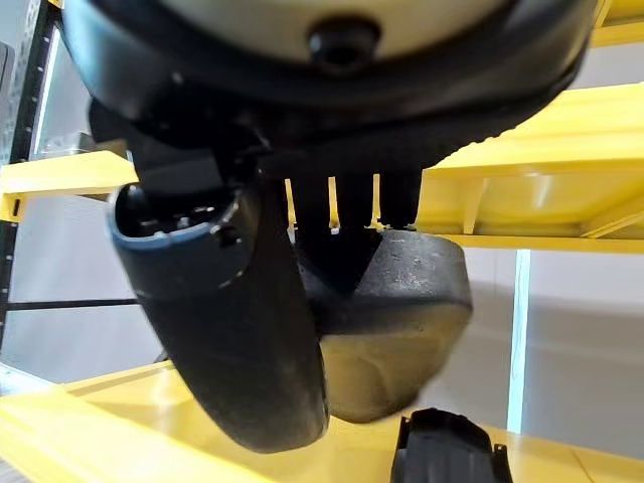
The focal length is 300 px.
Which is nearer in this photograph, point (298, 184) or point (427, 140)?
point (427, 140)

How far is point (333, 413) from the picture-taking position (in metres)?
0.130

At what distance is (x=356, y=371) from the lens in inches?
4.11

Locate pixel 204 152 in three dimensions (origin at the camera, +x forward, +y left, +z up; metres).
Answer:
(0.056, 0.022, 0.018)

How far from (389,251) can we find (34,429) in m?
0.592

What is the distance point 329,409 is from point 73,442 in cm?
49.6

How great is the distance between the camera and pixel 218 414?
0.078 meters

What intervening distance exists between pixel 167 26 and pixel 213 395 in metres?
0.074

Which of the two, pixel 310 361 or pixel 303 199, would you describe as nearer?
pixel 310 361

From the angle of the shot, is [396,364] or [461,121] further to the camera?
[396,364]

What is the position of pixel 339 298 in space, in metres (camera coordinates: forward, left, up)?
(0.093, -0.006, -0.014)

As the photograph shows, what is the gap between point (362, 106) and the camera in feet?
0.170

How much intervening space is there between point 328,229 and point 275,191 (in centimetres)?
6.6

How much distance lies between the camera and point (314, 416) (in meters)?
0.089

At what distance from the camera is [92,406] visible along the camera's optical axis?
0.520 m

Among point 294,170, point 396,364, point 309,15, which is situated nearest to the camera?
point 309,15

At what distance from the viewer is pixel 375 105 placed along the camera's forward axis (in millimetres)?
52

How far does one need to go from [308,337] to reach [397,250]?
0.050 metres

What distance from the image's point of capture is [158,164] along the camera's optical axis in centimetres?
5.8

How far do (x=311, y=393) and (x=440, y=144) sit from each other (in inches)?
2.77

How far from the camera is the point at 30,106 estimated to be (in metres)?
0.735

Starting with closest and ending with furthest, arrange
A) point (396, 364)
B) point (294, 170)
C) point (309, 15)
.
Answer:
point (309, 15)
point (294, 170)
point (396, 364)

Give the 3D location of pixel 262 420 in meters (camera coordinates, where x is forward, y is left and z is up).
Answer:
(0.079, 0.015, -0.044)
